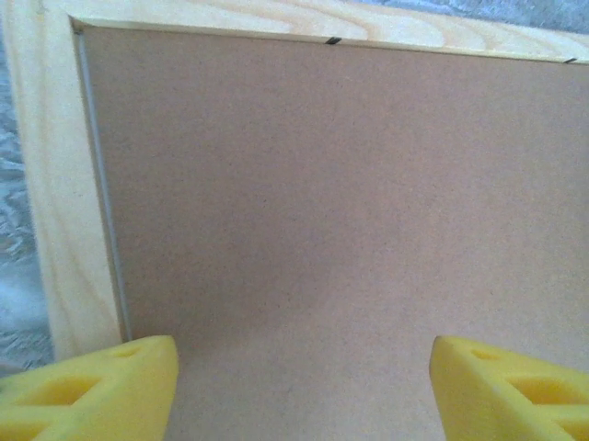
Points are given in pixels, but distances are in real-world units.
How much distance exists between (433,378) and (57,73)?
13.1 centimetres

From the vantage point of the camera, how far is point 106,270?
0.101 m

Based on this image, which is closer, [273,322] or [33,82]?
[33,82]

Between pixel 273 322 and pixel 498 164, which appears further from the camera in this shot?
pixel 498 164

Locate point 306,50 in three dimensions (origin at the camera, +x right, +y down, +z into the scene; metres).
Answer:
(0.003, -0.067, 0.142)

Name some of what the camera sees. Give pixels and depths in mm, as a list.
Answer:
- board (322, 184): 140 mm

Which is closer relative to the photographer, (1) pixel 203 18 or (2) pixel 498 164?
(1) pixel 203 18

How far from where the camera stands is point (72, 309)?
97 millimetres

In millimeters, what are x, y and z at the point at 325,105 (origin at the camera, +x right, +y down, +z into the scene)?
(10, -46, 143)

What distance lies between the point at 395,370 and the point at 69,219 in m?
0.131

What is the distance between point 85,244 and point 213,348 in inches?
1.99

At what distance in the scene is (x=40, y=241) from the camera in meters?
0.094

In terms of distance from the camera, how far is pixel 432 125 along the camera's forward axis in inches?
6.59

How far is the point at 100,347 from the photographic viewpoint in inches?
3.91

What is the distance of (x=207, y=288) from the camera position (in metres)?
0.118

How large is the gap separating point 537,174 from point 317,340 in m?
0.160

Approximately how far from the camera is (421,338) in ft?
0.513

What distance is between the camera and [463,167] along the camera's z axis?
0.574ft
